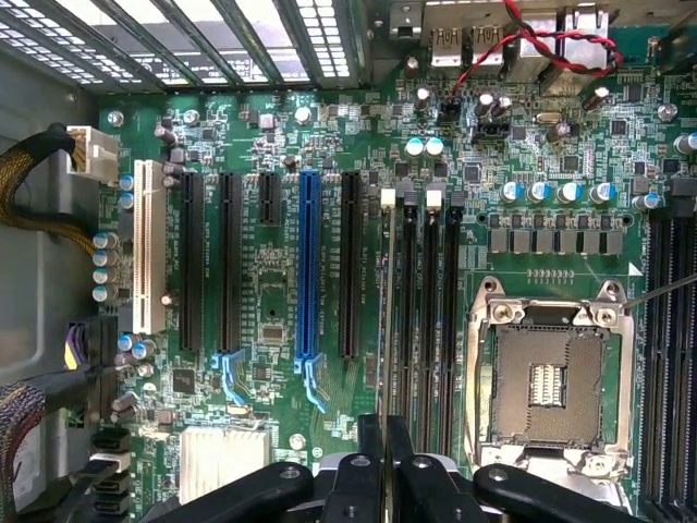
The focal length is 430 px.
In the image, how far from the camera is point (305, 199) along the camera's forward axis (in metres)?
0.206

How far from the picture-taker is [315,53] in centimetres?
17.8

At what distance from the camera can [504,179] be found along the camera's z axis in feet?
0.675

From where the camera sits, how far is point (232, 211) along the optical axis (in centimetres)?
21.2

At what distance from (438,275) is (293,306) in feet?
0.243

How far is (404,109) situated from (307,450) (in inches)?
7.03

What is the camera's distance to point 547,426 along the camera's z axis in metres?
0.205

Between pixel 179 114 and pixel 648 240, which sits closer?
pixel 648 240

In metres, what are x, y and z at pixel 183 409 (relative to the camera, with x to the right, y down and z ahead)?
(-0.087, 0.076, 0.226)

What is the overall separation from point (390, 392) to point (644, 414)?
0.121 meters

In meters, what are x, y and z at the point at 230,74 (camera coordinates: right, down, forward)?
(-0.056, -0.091, 0.202)

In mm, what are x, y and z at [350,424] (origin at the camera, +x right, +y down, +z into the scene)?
(1, 80, 217)

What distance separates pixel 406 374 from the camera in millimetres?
211

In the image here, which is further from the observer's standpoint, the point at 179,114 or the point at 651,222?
the point at 179,114

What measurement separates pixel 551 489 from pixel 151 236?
0.640ft

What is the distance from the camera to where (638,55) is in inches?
7.62

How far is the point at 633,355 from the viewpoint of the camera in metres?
0.201

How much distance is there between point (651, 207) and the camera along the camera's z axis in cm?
19.1

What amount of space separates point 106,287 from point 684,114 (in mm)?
294

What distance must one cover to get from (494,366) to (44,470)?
0.227m
